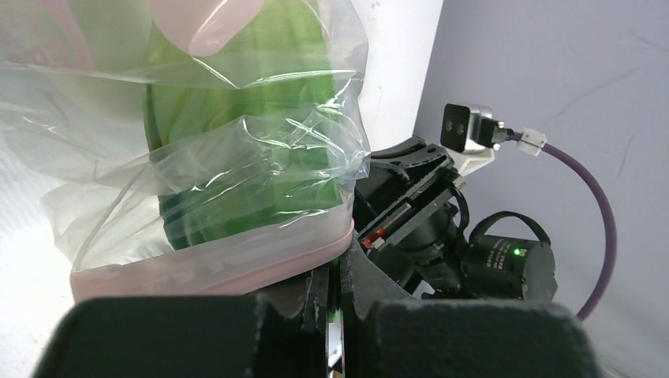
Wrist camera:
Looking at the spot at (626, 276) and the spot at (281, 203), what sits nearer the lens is the spot at (281, 203).
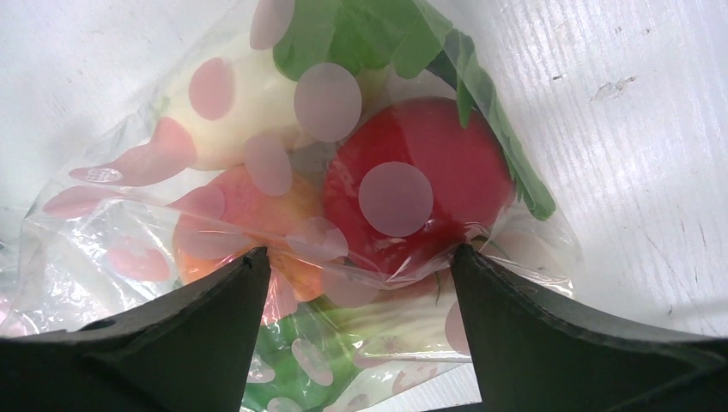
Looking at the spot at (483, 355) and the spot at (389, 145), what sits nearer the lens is the spot at (483, 355).
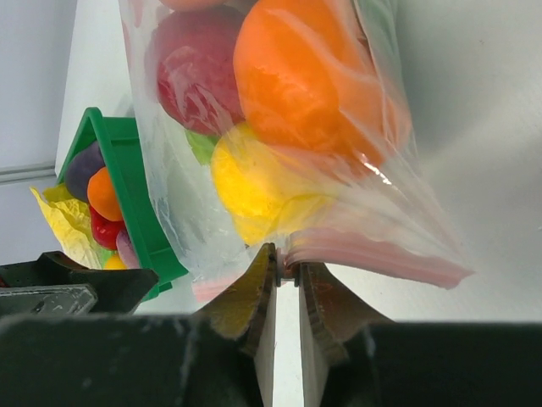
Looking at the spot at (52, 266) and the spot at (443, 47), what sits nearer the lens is the spot at (443, 47).
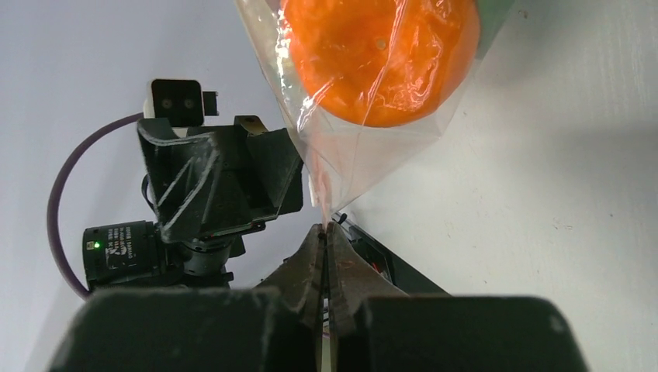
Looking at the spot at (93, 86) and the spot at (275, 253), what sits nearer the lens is the spot at (93, 86).
